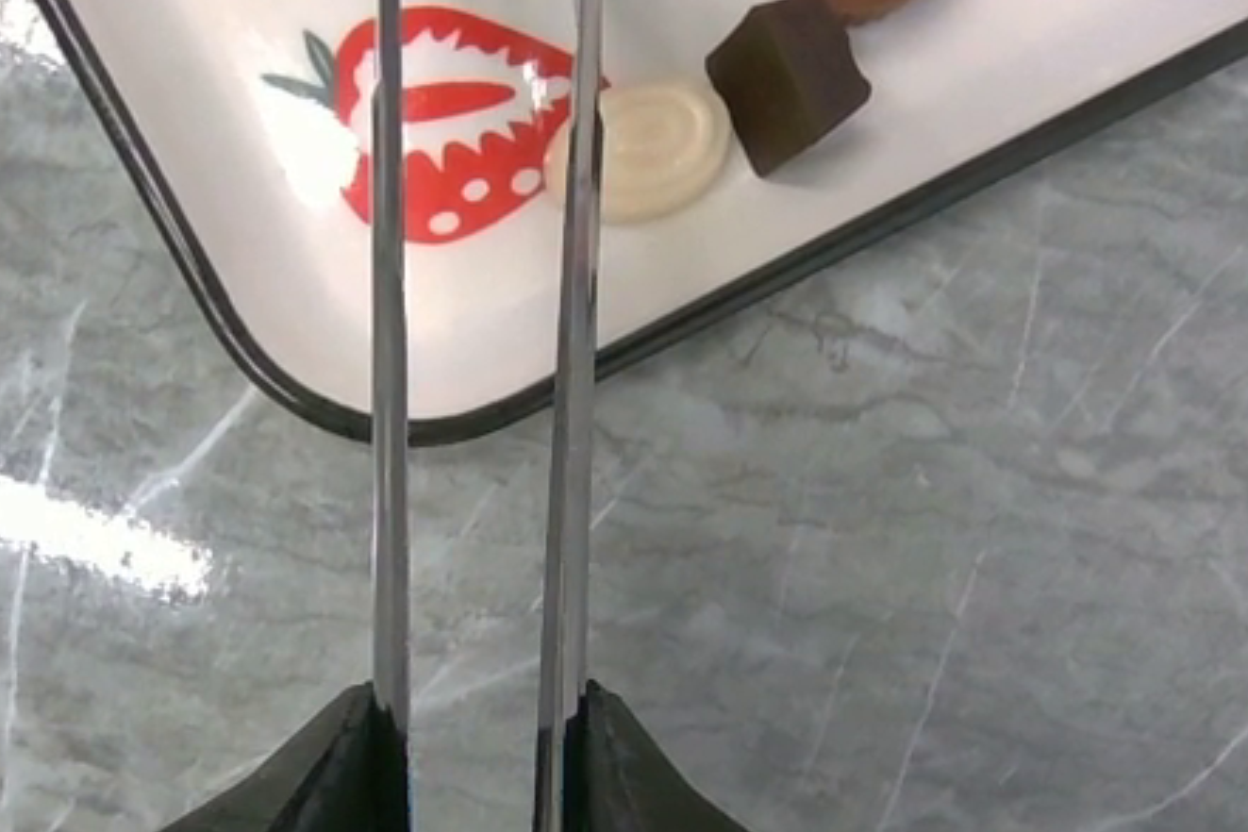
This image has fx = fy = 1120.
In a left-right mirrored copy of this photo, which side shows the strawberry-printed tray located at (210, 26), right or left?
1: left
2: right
2: right
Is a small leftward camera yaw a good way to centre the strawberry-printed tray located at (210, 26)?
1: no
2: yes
2: yes
